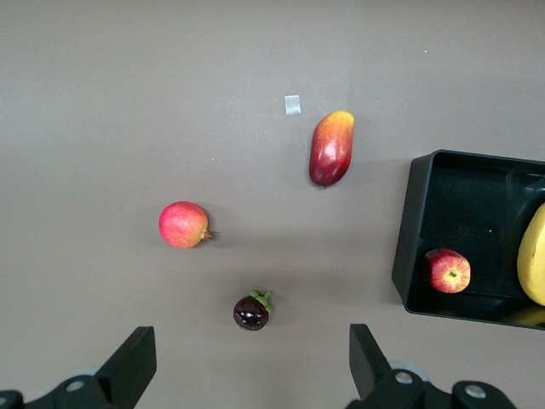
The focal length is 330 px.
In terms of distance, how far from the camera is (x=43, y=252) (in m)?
0.604

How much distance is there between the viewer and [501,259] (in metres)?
0.568

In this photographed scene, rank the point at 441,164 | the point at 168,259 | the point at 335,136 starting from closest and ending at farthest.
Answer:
1. the point at 335,136
2. the point at 441,164
3. the point at 168,259

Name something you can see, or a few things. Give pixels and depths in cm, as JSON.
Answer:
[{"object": "box", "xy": [442, 248], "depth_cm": 56.9}]

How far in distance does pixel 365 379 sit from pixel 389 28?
0.553m

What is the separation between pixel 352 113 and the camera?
54.4 cm

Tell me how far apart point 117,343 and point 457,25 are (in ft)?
2.660

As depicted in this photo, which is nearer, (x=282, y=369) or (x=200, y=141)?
(x=200, y=141)

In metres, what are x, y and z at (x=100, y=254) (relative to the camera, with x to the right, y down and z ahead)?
(-0.320, 0.084, 0.599)

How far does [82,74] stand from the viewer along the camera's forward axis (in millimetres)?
555

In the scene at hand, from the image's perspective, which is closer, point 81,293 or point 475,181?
point 475,181

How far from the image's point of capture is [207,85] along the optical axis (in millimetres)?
547

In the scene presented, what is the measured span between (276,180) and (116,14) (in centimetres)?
37.9

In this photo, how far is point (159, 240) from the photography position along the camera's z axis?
1.933 feet

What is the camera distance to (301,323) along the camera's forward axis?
59.8 cm

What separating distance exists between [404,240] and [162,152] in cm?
43.0

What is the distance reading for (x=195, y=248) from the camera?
588 mm

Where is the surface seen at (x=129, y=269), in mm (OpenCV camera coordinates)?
(-265, 112, 600)
